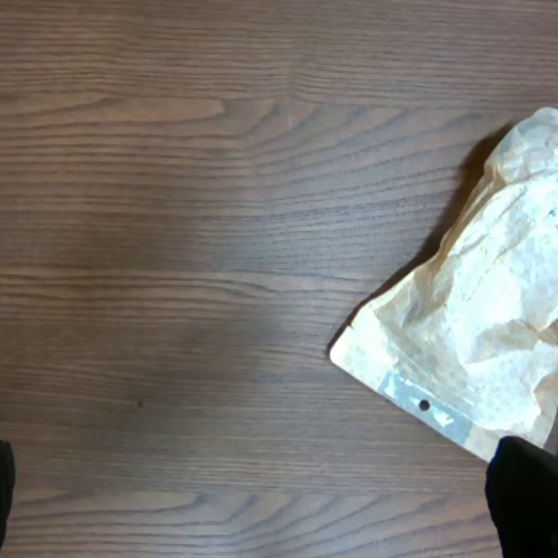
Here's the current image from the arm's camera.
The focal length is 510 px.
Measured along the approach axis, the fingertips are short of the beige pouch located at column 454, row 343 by 8.2 inches.
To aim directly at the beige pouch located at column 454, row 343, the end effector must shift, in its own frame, down.
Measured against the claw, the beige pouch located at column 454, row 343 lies right.
